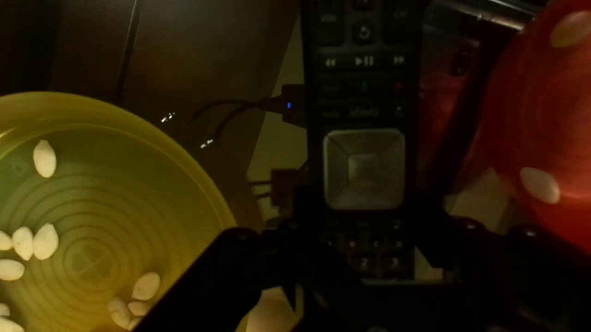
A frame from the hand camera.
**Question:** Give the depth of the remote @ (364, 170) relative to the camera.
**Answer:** approximately 142 mm

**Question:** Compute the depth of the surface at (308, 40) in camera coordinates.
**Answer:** approximately 132 mm

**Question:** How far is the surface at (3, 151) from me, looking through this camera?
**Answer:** approximately 171 mm

